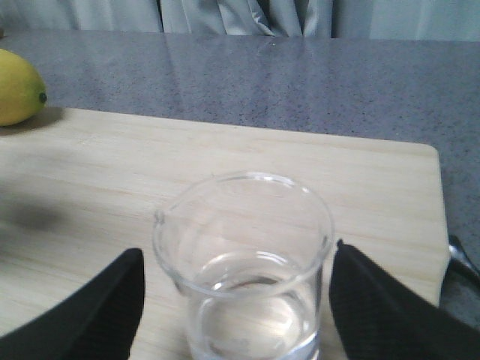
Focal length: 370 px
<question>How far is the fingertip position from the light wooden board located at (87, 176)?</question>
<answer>16.0 centimeters.</answer>
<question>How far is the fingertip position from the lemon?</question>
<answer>25.9 centimeters.</answer>
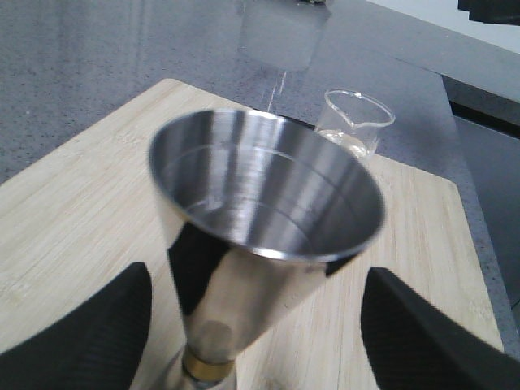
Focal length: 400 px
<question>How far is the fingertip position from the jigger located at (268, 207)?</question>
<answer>2.9 centimeters.</answer>
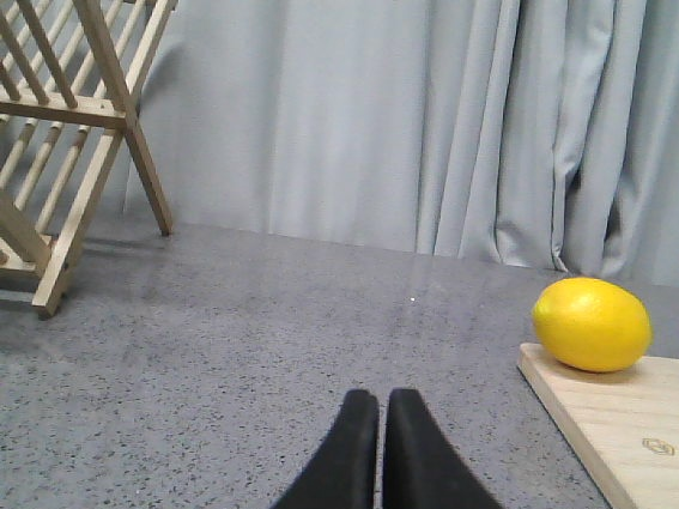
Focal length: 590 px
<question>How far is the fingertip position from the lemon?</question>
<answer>30.4 centimeters.</answer>
